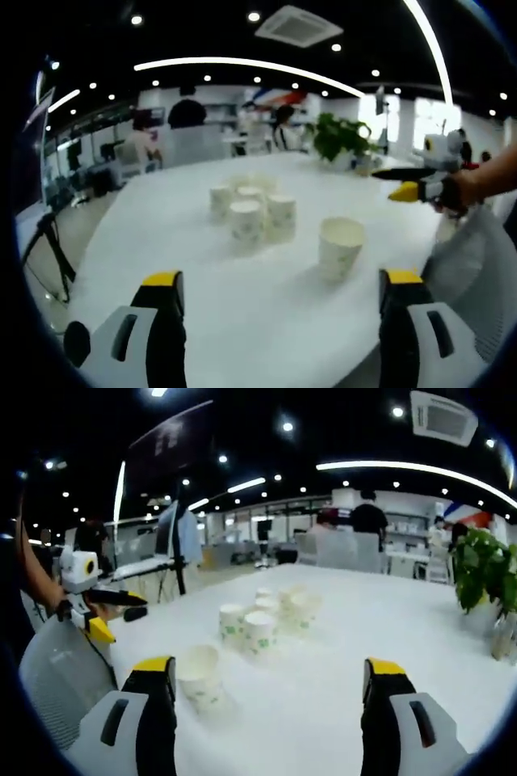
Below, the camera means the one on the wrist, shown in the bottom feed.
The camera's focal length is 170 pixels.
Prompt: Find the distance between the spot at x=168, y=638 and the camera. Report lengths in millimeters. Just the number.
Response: 355

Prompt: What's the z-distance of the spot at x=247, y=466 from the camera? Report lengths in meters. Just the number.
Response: 3.383

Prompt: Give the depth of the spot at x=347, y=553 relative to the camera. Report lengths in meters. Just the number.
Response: 1.032

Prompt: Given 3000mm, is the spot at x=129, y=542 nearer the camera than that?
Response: Nope

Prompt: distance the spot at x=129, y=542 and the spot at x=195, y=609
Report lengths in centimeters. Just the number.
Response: 578.8

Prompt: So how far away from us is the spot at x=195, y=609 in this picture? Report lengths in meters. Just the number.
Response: 0.532

